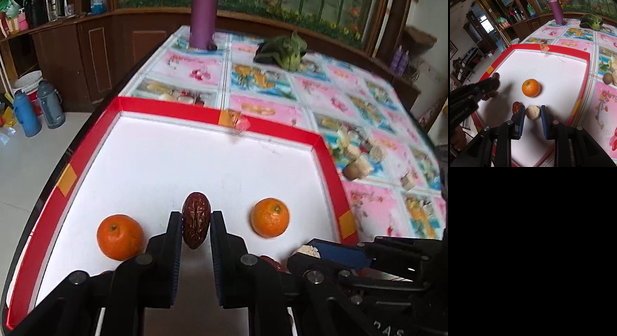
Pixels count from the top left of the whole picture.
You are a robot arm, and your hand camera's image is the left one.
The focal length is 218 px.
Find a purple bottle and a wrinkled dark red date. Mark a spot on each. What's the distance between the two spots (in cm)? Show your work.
Purple bottle: pixel (204, 9), depth ≈ 40.6 cm
Wrinkled dark red date: pixel (196, 219), depth ≈ 11.9 cm
Gap across the image ≈ 38.7 cm
Depth gap = 40.6 - 11.9 = 28.7 cm
Total distance = √(gap across the image² + depth gap²) = √(38.7² + 28.7²) = 48.2 cm
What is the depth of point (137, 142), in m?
0.231
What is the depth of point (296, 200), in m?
0.200
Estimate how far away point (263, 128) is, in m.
0.249
